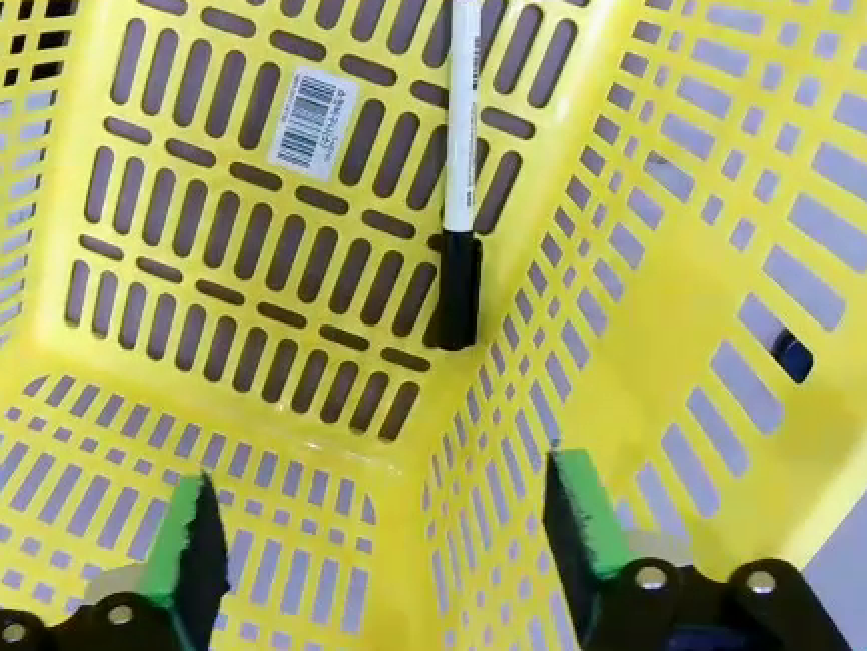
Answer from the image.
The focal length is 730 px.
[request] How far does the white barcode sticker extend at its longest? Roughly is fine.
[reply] 0.04 m.
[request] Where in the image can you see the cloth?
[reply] I'd need a view that shows the cloth, and this one doesn't.
